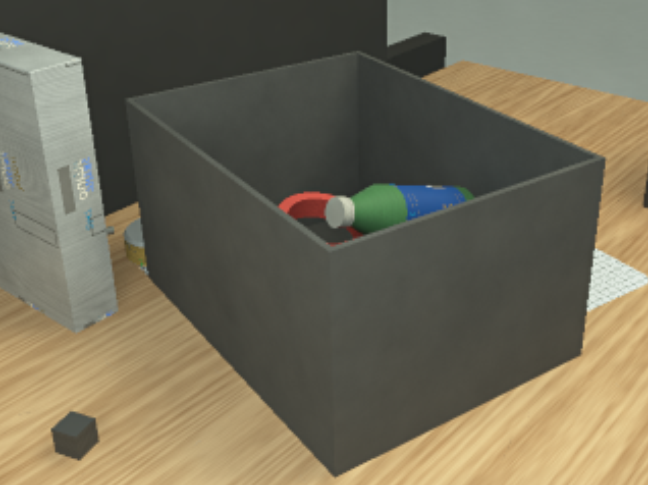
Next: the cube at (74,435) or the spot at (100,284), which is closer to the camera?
The cube at (74,435)
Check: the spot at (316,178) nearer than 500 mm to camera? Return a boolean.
False
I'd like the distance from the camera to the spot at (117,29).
1375 mm
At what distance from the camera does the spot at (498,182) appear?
938 mm
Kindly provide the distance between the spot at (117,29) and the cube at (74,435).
762 mm
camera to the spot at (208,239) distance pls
872 mm
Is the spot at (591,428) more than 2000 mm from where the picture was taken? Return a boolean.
False
